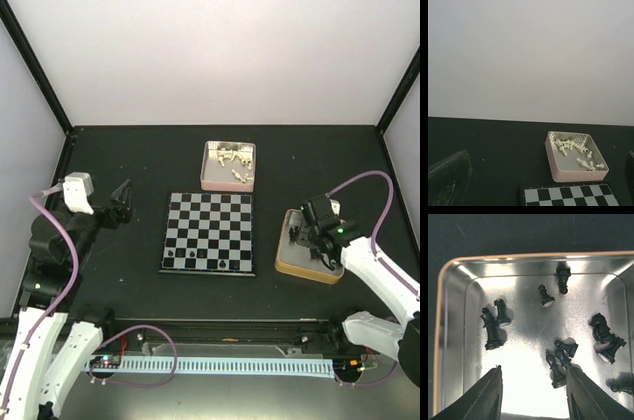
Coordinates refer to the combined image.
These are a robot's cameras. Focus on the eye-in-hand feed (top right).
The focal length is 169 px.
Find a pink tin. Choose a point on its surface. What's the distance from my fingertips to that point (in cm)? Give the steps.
Where the fingertips would meet: pixel (548, 162), depth ≈ 9.6 cm
Pink tin: pixel (575, 173), depth ≈ 48.1 cm
Forward = object depth − fingertip depth = 48.1 − 9.6 = 38.5 cm
Right of the fingertips ≈ 8.0 cm
Down from the fingertips ≈ 16.7 cm
Distance = √(forward² + right² + down²) = √(38.5² + 8.0² + 16.7²) = 42.7 cm
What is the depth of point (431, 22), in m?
0.472
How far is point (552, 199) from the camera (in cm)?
42.2
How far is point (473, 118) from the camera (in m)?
0.647
